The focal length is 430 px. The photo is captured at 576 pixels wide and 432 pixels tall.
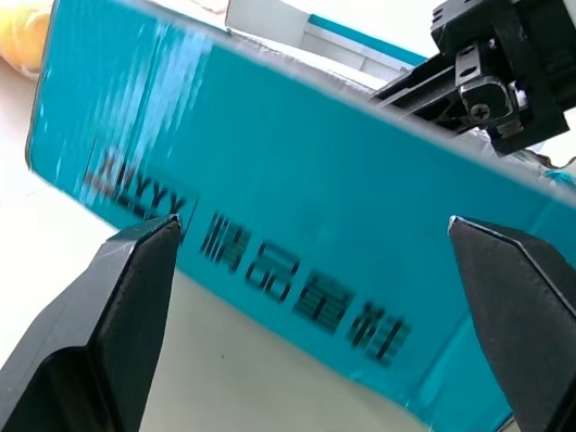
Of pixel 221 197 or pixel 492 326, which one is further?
pixel 221 197

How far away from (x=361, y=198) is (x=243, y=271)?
0.162 feet

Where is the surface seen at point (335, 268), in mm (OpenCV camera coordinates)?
(15, 16, 135)

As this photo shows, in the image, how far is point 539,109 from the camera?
0.489 feet

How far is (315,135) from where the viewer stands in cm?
12.4

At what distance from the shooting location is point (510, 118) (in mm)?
148

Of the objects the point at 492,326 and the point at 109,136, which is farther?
the point at 109,136

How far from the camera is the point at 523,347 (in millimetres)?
76

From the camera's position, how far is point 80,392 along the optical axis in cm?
6.1

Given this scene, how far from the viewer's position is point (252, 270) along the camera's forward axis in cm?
14.6

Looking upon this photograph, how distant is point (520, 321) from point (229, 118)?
0.098 meters

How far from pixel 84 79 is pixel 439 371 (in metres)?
0.156

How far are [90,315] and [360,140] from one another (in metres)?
0.083

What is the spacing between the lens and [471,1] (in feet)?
0.488

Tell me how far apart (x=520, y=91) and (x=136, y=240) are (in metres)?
0.141

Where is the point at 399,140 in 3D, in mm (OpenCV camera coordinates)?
(30, -21, 117)

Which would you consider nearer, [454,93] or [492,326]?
[492,326]

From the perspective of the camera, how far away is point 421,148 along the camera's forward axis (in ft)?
0.382

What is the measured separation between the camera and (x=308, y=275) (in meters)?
0.139

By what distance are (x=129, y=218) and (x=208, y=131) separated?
4.8 centimetres

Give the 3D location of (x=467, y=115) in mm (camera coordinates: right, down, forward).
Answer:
(63, -36, 152)
